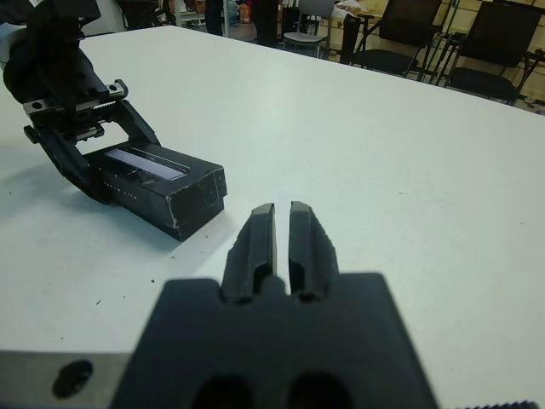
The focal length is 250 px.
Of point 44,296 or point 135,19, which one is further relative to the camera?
point 135,19

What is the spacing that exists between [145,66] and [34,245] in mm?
448

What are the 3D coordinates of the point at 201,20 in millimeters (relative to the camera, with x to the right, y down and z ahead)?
(-957, -2371, 3005)

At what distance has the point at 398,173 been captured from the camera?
27.3 centimetres

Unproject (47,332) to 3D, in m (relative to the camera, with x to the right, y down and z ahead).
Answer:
(-0.131, 0.064, 0.137)

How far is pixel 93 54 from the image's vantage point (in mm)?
525

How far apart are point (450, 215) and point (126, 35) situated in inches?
33.79

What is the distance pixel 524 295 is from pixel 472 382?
86mm

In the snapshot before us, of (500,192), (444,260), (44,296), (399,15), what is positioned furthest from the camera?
(399,15)

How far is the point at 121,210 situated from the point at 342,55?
2288 mm

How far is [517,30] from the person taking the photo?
59.35 inches

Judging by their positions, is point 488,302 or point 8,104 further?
point 8,104

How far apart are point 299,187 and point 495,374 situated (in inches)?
7.42

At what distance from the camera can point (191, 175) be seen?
183 mm

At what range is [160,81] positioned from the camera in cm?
42.8

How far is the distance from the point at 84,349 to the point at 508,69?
8.325 ft

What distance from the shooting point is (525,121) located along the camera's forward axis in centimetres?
40.4

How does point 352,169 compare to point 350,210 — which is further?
point 352,169

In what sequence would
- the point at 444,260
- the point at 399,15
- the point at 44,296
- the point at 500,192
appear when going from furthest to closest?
the point at 399,15 > the point at 500,192 > the point at 444,260 > the point at 44,296

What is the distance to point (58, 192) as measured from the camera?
220 mm

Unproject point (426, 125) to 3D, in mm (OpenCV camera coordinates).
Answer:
(210, -135, 366)

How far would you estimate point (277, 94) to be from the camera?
0.42m

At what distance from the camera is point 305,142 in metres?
0.31
